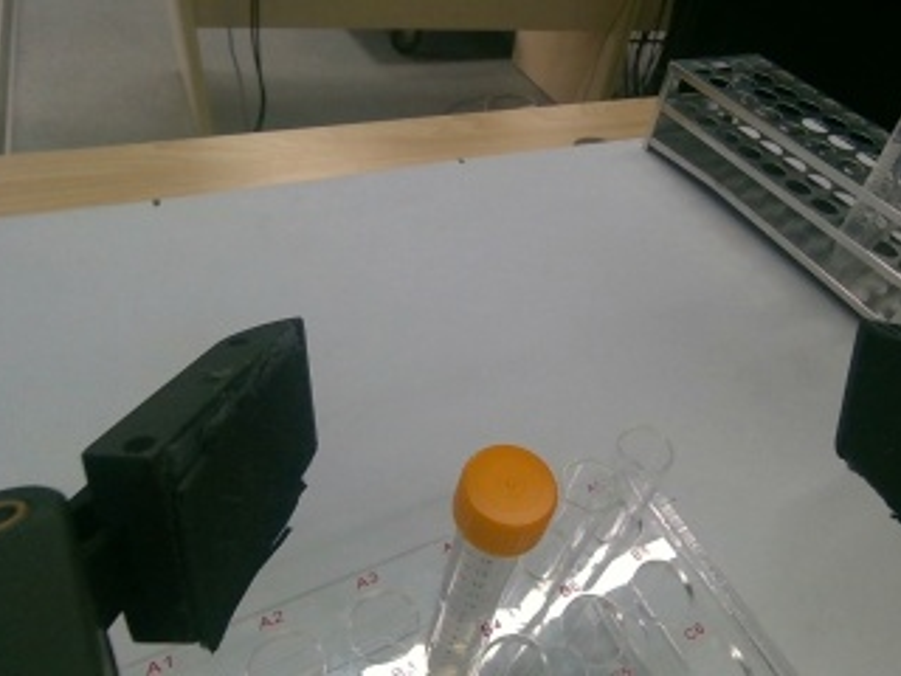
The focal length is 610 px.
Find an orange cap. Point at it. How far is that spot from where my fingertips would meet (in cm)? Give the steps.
Where the fingertips would meet: at (566, 348), depth ≈ 11.2 cm
Orange cap: at (505, 494), depth ≈ 12.5 cm
Forward = object depth - fingertip depth = 12.5 - 11.2 = 1.3 cm
Right of the fingertips ≈ -1.1 cm
Down from the fingertips ≈ 3.0 cm
Straight-line distance = √(forward² + right² + down²) = √(1.3² + (-1.1)² + 3.0²) = 3.4 cm
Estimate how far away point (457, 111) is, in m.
1.980
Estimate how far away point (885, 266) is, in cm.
36.6
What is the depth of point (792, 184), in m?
0.421
